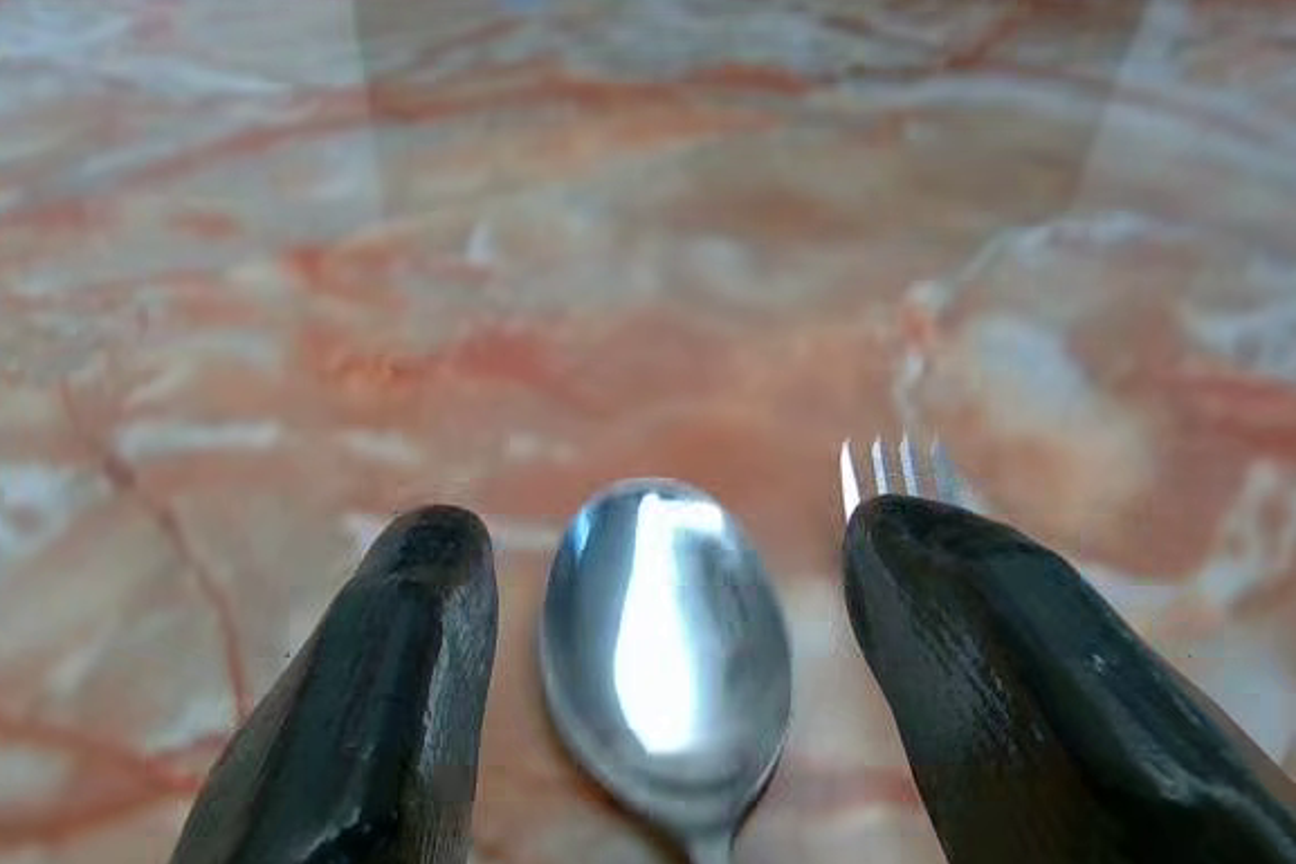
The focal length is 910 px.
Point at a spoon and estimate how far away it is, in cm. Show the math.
Position in the image: (665, 624)
Endpoints: (569, 747), (782, 747)
Apparent span = 782 − 569 = 213 px
True span ≈ 3.1 cm
Distance from the camera = focal length × true span / apparent span = 910 × 3.1 / 213 = 13.2 cm
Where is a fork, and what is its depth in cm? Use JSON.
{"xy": [886, 467], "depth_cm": 18.4}
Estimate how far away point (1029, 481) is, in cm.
18.4
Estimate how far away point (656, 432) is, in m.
0.20
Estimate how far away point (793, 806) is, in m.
0.13
